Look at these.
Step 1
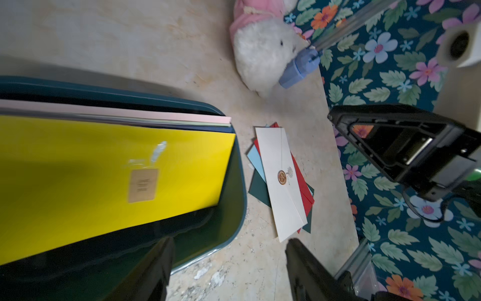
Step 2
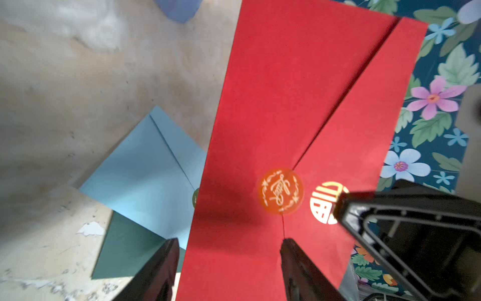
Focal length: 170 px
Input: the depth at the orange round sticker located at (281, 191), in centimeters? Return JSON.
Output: {"answer_cm": 11.5}
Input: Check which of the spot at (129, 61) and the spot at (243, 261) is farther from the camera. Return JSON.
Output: {"answer": "spot at (129, 61)"}
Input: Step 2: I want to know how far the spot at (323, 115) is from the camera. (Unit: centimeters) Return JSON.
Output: {"answer_cm": 10.8}
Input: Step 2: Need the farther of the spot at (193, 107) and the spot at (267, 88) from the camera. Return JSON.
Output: {"answer": "spot at (193, 107)"}
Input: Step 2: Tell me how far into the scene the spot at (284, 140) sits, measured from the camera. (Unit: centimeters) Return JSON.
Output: {"answer_cm": 11.0}
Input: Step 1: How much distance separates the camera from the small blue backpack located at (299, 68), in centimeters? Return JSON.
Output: {"answer_cm": 41.8}
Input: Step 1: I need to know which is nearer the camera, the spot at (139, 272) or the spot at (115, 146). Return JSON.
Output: {"answer": "spot at (139, 272)"}
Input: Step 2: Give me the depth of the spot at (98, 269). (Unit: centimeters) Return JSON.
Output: {"answer_cm": 14.2}
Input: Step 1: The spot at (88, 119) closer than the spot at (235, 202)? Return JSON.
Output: {"answer": true}
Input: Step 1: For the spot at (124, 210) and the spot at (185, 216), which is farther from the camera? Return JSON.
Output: {"answer": "spot at (185, 216)"}
